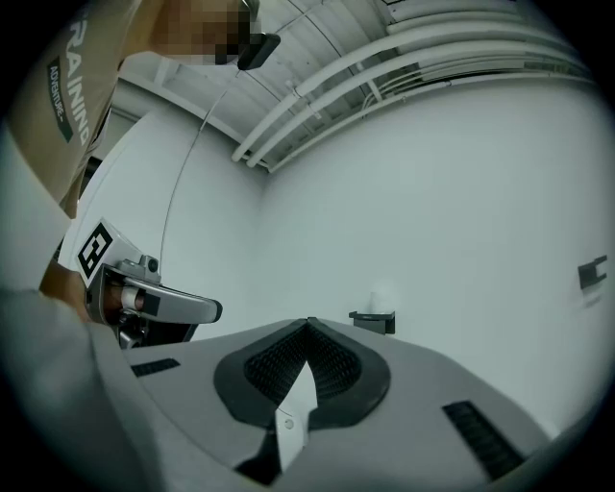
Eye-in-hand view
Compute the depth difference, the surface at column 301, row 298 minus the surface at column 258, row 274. about -360 millimeters
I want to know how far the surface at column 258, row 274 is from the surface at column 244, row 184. about 978 millimeters
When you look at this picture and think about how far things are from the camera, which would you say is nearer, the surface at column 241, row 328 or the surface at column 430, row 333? the surface at column 430, row 333
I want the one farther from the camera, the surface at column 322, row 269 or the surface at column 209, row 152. the surface at column 209, row 152
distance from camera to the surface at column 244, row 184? about 1450 millimeters
